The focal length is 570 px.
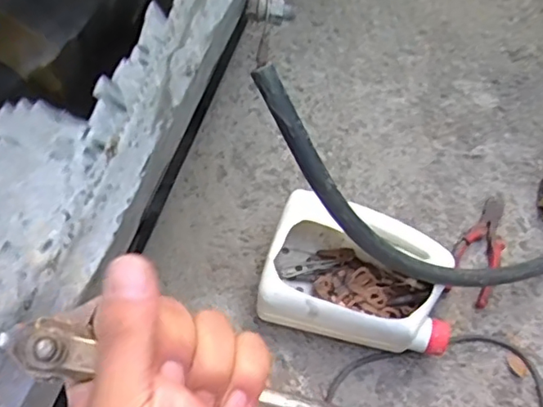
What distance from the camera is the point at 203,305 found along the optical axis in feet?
2.45

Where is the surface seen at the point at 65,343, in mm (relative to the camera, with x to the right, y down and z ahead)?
(-87, 59, 242)

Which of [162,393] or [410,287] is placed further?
[410,287]

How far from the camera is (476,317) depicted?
744mm

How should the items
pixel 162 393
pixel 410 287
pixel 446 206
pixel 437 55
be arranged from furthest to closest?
pixel 437 55 > pixel 446 206 > pixel 410 287 > pixel 162 393

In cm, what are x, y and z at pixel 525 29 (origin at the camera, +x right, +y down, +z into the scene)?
(44.6, -30.7, 100.9)

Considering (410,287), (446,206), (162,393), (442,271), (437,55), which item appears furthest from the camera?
(437,55)

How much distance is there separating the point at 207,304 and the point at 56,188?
494mm

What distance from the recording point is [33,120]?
0.25 m

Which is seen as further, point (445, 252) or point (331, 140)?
point (331, 140)

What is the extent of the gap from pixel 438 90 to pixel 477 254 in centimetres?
29.9

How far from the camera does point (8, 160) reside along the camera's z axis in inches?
9.40

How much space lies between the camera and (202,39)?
0.40 meters

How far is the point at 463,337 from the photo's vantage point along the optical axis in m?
0.73

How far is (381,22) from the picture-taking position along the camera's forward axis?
1014 mm

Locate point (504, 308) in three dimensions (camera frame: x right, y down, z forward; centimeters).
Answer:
(30.6, 13.8, 75.2)

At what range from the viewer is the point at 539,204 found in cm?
82.1

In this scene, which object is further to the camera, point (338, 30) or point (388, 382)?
point (338, 30)

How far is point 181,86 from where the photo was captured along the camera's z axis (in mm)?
377

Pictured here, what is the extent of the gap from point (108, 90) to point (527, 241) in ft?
2.22

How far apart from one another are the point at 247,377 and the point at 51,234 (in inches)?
4.50

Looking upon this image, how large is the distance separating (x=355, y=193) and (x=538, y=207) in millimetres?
260

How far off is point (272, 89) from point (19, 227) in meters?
0.31
